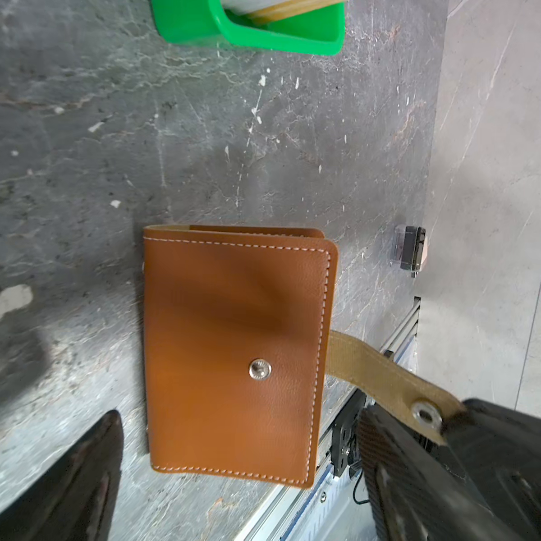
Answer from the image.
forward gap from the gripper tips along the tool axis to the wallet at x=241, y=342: 3.3 cm
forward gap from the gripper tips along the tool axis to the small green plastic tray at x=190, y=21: 6.7 cm
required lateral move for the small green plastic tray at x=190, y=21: left
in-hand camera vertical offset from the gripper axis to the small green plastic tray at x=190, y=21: up 10.9 cm
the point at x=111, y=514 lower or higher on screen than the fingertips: lower
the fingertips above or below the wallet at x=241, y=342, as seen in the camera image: below
